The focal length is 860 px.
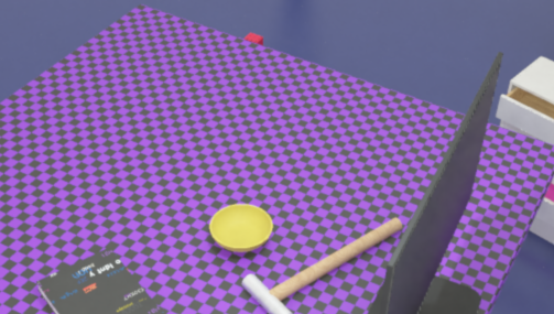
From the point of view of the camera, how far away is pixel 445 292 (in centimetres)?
148.0

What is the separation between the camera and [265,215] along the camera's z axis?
159.0cm

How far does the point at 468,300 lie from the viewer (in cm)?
146.7

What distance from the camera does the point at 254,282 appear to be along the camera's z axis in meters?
1.471

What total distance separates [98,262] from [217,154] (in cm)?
36.9

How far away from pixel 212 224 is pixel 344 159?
1.121 ft

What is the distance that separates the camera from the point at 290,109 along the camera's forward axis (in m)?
1.888

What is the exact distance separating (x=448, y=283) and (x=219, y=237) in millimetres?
422

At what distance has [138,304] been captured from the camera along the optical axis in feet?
4.720

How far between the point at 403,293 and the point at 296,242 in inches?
18.05

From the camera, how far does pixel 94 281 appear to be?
1.476 meters

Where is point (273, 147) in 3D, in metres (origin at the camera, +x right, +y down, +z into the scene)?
(-0.007, -0.021, 1.789)

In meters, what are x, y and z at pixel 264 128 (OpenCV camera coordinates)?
(-0.025, -0.061, 1.836)

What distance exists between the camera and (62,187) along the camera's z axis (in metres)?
1.683

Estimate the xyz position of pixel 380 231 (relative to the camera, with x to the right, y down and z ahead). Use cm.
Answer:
(19.1, 13.8, 157.0)

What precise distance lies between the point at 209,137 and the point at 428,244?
706 millimetres

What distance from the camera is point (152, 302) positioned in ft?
4.732
